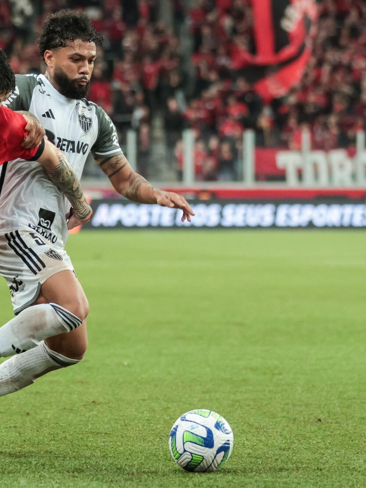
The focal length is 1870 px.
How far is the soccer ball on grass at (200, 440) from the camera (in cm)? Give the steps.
Edge pixels: (168, 440), (233, 440)
Actual span: about 29.0 cm
Apparent span = 233 - 168 = 65 px
Distance = focal length * actual span / apparent span = 1870 * 29.0 / 65 = 834.3 cm
